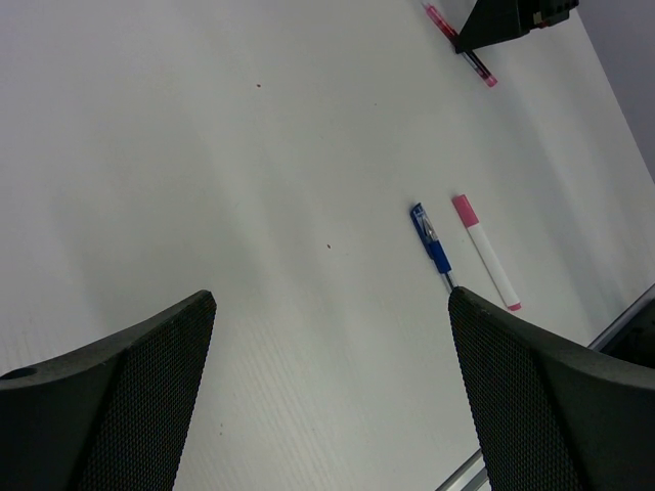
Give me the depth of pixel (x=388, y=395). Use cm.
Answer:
Pixel (x=388, y=395) sits about 30.6 centimetres away.
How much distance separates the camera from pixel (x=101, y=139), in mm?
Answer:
It's about 253 millimetres away.
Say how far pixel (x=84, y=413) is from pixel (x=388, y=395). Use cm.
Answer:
26.3 centimetres
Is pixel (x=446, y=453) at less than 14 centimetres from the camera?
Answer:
No
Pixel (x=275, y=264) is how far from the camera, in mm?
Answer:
Maybe 288 millimetres.
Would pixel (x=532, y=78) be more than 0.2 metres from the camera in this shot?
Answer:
Yes
